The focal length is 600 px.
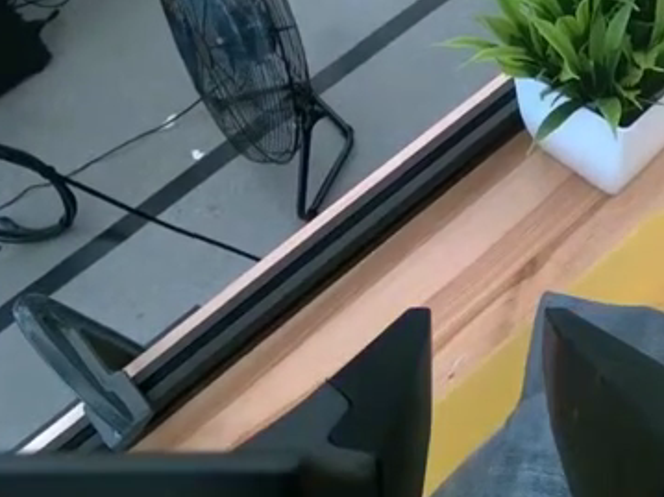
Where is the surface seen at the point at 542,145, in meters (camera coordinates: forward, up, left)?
(0.302, 0.055, -0.111)

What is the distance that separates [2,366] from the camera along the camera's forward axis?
149.0 cm

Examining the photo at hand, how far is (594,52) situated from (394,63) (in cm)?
153.8

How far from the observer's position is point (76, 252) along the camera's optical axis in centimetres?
158.3

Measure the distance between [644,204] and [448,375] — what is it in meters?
0.13

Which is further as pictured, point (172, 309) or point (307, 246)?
point (172, 309)

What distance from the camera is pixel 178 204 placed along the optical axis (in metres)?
1.58

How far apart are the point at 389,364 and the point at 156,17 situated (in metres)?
2.09

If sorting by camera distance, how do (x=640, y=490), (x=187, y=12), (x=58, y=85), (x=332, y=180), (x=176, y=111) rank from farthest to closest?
1. (x=58, y=85)
2. (x=176, y=111)
3. (x=332, y=180)
4. (x=187, y=12)
5. (x=640, y=490)

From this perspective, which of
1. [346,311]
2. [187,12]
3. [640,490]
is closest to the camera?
[640,490]

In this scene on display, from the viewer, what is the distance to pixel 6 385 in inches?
57.61

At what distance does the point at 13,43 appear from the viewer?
1.82m

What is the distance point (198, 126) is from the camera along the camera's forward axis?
168.4 cm

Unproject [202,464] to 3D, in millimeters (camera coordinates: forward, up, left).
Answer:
(38, -13, 8)

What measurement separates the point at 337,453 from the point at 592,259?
0.24 meters

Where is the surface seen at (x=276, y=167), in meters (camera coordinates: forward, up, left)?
(1.531, 0.203, 0.131)

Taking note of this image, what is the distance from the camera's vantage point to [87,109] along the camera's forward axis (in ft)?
6.05

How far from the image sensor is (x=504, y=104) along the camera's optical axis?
1.032ft

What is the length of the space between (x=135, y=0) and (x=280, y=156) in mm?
926

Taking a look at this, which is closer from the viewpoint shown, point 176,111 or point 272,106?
point 272,106

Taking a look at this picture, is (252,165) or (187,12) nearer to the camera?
(187,12)

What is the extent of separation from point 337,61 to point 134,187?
0.65 meters

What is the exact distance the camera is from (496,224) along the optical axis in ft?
0.96
